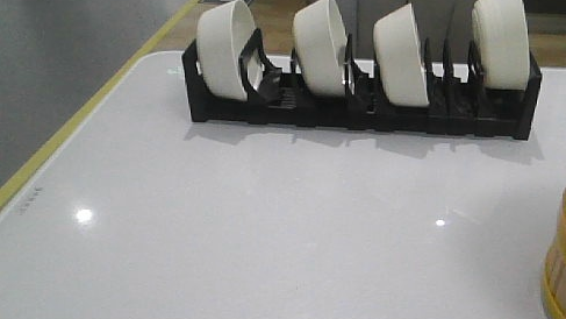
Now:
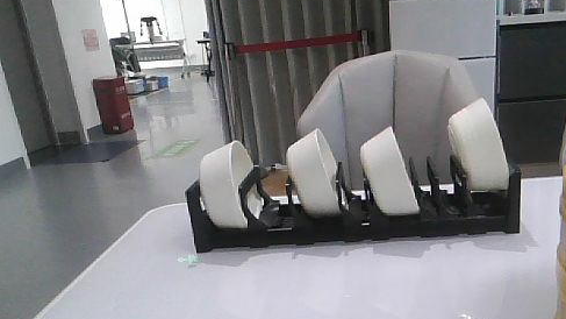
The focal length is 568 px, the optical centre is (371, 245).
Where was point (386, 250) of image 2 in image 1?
[389, 145]
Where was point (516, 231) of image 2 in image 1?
[525, 138]
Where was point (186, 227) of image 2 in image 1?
[181, 88]
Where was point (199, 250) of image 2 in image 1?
[194, 119]
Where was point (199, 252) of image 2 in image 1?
[194, 121]
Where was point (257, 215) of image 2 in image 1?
[257, 87]
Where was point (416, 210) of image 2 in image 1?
[425, 103]
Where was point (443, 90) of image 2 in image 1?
out of view
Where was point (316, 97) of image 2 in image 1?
out of view
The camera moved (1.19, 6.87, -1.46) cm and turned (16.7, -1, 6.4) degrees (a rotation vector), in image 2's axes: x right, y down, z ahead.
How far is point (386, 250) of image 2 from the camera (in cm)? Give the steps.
Match in image 1: (389, 145)
Lens distortion: small
Corrected for the turn = (389, 145) rotated by (-16.7, 1, -6.4) degrees = (397, 310)
Disparity in y = 310 - 250 = 60 px
Pixels from centre = 310 - 245 = 65 px
Depth = (focal length · move down - pixels from centre · move ahead) / disparity = (568 · 6.87 - 65 · (-1.46)) / 60 = (3902.16 - (-94.9)) / 60 = 3997.06 / 60 = 66.6 cm
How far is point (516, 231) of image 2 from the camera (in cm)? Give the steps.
Match in image 1: (525, 138)
Lens distortion: small
Corrected for the turn = (525, 138) rotated by (-16.7, 1, -6.4) degrees = (530, 288)
Disparity in y = 288 - 231 = 57 px
Pixels from centre = 288 - 245 = 43 px
Depth = (focal length · move down - pixels from centre · move ahead) / disparity = (568 · 6.87 - 43 · (-1.46)) / 57 = (3902.16 - (-62.78)) / 57 = 3964.94 / 57 = 69.6 cm
